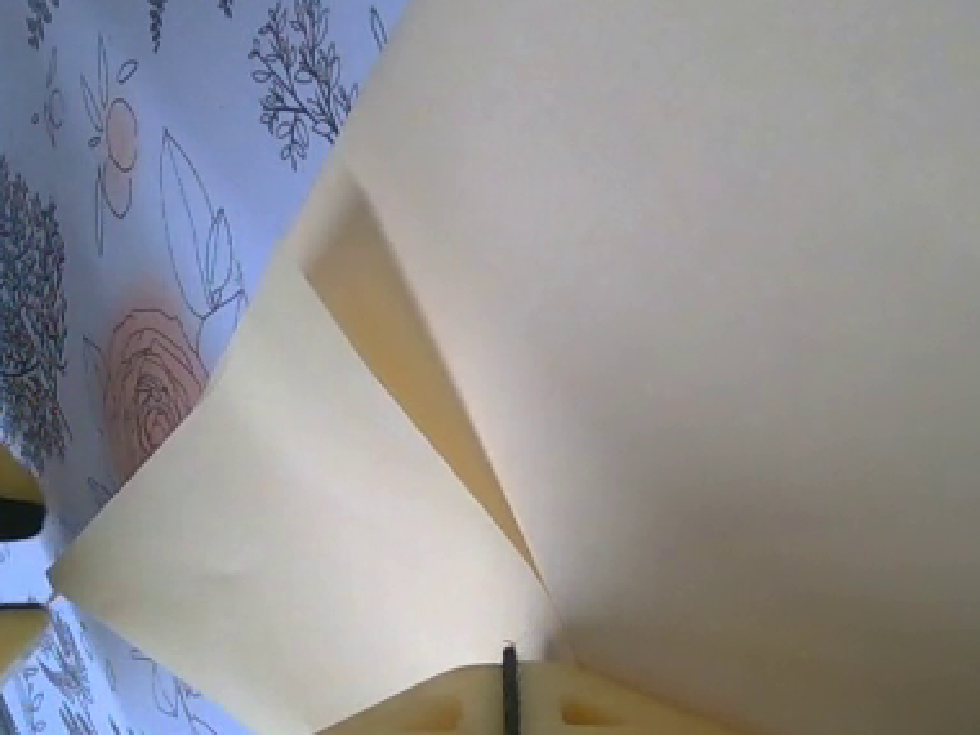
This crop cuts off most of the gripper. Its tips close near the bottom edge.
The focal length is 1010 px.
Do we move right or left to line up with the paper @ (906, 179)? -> right
